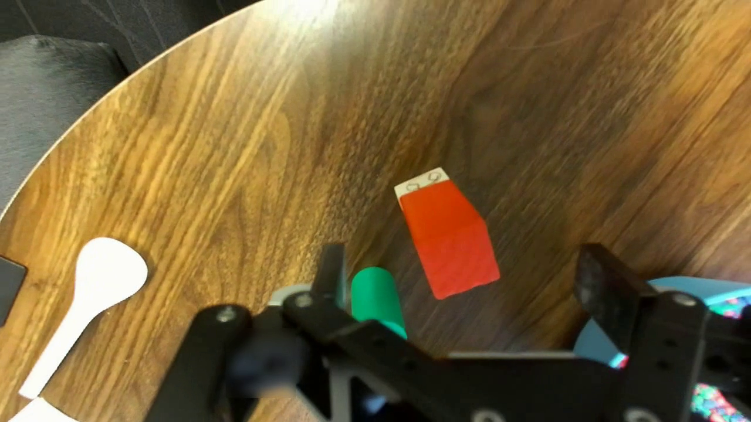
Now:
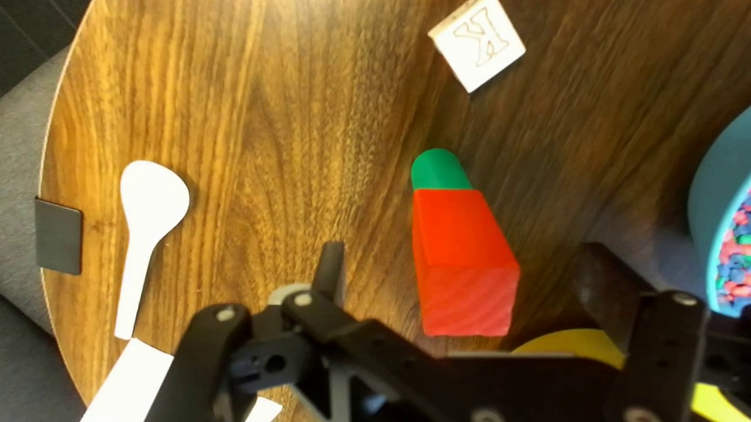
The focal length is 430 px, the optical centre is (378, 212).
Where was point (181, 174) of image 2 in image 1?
[143, 254]
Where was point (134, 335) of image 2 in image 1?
[40, 395]
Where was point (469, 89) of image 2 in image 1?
hidden
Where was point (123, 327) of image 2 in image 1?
[32, 384]
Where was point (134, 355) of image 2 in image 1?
[33, 414]
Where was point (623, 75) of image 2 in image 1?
[538, 249]
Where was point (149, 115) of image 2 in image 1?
[129, 198]
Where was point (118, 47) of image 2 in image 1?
[118, 137]
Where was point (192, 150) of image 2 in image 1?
[161, 235]
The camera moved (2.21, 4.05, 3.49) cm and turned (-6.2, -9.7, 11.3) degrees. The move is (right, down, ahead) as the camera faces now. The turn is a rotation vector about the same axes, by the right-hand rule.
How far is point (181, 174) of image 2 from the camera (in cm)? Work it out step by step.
Same point in image 1: (143, 254)
Lens distortion: small
With the camera's turn undone = (143, 254) rotated by (6.2, 9.7, -11.3) degrees = (239, 241)
Shift in y = 241 − 174 = 67 px
Pixels from centre = 241 − 212 = 29 px
Depth = (focal length × move down − pixels from centre × move ahead) ÷ shift = (430 × 4.05 − 29 × 3.49) ÷ 67 = (1741.5 − 101.21) ÷ 67 = 1640.29 ÷ 67 = 24.5 cm
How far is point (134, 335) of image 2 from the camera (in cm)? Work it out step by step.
Same point in image 1: (40, 395)
Lens distortion: small
With the camera's turn undone = (40, 395) rotated by (6.2, 9.7, -11.3) degrees = (186, 374)
Shift in x = 186 − 134 = 52 px
Pixels from centre = 186 − 378 = -192 px
Depth = (focal length × move right − pixels from centre × move ahead) ÷ shift = (430 × 2.21 − (-192) × 3.49) ÷ 52 = (950.3 − (-670.08)) ÷ 52 = 1620.38 ÷ 52 = 31.2 cm
